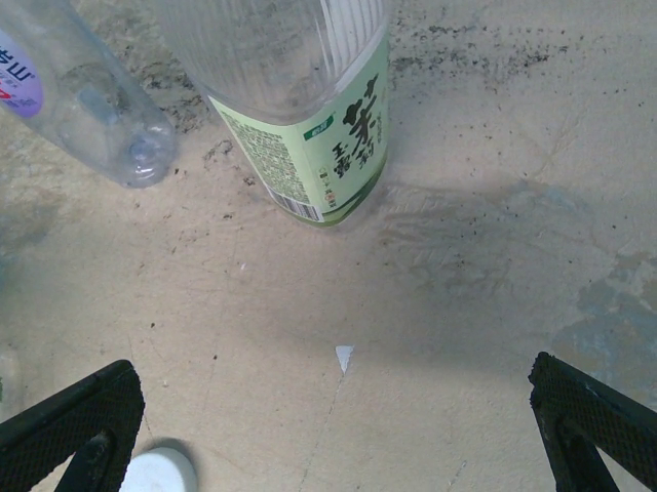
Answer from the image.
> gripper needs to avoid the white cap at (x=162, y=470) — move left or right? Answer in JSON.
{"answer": "right"}
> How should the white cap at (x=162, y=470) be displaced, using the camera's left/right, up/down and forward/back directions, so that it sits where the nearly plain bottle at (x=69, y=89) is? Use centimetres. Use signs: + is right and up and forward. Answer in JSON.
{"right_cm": -3.3, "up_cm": 17.9, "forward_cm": -2.0}
